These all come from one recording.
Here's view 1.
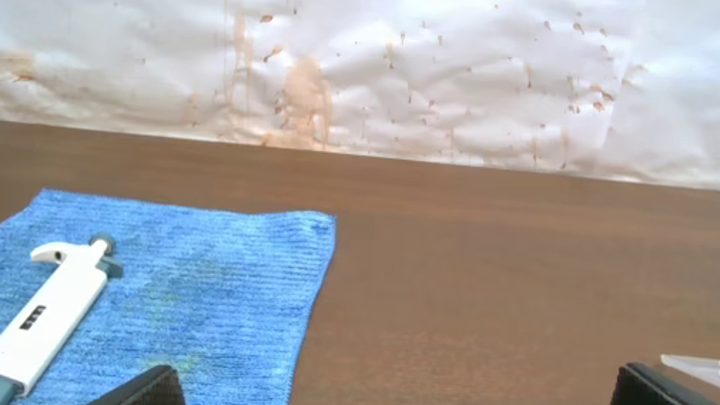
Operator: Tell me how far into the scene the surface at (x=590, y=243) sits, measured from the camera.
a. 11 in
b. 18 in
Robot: b.
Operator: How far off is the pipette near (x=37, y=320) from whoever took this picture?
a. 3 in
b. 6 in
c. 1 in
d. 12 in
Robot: d.
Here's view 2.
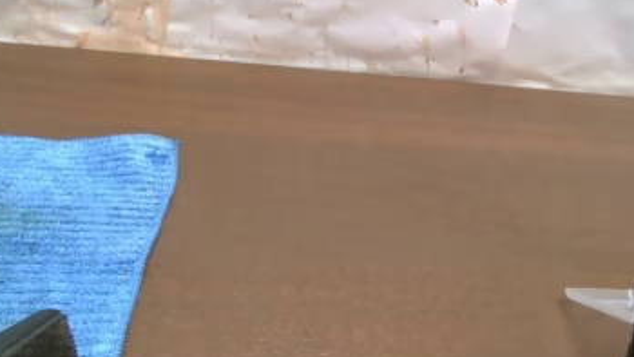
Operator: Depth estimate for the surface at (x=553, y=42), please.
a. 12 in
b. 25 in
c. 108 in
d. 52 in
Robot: b.
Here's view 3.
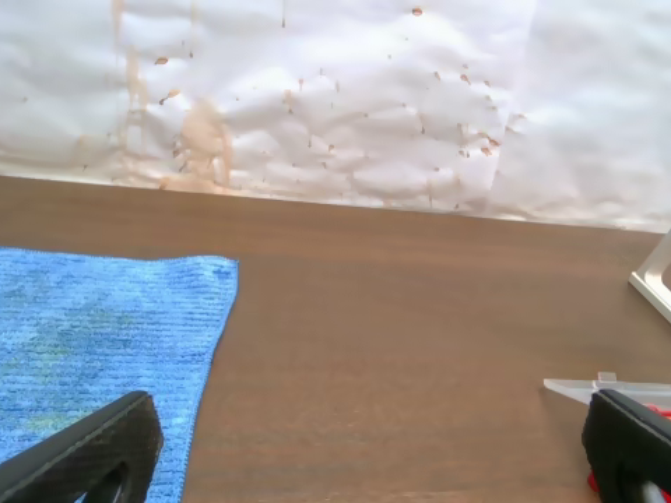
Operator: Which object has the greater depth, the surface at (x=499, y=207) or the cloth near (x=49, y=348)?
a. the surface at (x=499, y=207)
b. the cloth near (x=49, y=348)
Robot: a.
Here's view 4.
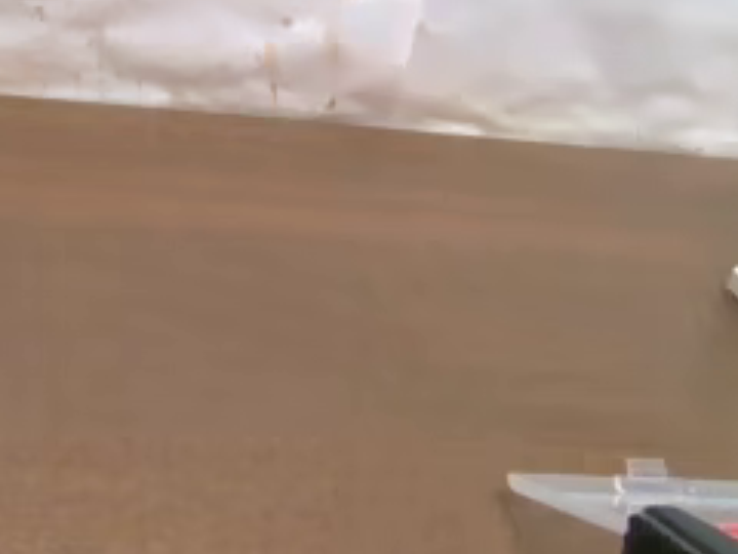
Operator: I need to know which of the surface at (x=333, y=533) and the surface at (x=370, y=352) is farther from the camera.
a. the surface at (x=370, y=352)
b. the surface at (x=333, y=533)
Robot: a.
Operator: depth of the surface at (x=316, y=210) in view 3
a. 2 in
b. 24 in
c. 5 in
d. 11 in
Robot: b.
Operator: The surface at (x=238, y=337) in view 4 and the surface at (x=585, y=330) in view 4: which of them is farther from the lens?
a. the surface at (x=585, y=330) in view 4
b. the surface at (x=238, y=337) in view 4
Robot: a.
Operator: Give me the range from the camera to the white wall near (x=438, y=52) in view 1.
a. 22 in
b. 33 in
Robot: a.
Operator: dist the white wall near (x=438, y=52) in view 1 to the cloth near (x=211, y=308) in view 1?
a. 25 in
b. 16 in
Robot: b.
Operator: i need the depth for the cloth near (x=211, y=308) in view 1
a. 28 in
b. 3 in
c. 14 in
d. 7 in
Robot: c.
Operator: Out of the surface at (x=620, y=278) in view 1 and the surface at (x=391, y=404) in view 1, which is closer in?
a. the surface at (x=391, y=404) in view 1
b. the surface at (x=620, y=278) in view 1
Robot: a.
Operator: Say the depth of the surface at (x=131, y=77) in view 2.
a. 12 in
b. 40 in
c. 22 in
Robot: c.
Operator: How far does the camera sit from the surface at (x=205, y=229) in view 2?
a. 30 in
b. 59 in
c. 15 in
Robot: c.
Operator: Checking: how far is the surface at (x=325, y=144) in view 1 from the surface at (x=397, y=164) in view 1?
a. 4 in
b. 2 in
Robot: a.
